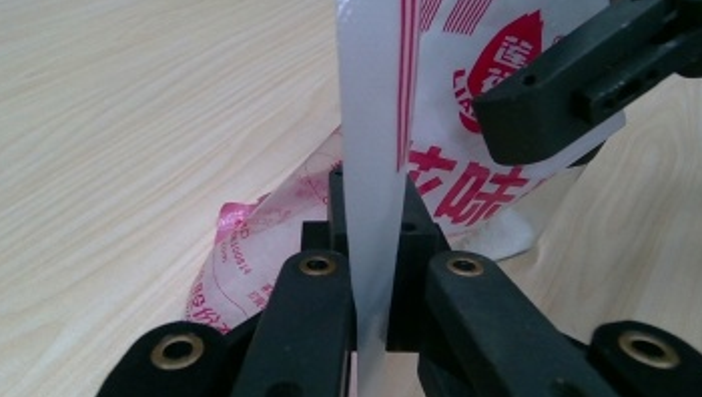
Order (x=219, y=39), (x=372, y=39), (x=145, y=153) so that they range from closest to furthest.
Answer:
(x=372, y=39)
(x=145, y=153)
(x=219, y=39)

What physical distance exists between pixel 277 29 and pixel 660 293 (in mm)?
325

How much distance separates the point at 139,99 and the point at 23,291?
5.85 inches

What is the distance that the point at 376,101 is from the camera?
65 millimetres

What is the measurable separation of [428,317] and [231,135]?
22.2 centimetres

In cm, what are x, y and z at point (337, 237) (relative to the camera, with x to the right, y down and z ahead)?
(-0.3, 0.8, 8.6)

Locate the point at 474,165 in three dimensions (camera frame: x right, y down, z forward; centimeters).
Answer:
(4.4, -1.2, 15.7)

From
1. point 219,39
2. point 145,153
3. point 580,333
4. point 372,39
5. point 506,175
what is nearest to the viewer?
point 372,39

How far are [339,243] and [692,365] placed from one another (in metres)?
0.06

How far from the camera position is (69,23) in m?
0.35

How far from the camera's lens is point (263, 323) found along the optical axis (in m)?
0.06

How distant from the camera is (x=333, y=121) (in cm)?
29.1

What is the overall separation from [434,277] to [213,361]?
3.7 centimetres

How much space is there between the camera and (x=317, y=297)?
0.224 feet

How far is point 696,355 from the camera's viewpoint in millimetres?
57

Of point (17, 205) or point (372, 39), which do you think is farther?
point (17, 205)

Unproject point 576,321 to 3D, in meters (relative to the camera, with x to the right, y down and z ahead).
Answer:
(0.103, 0.056, 0.201)

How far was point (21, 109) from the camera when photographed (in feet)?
0.90

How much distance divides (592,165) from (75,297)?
0.29m

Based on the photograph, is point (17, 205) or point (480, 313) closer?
point (480, 313)

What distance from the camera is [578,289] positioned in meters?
0.21

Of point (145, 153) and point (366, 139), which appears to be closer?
point (366, 139)

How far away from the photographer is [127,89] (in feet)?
0.98
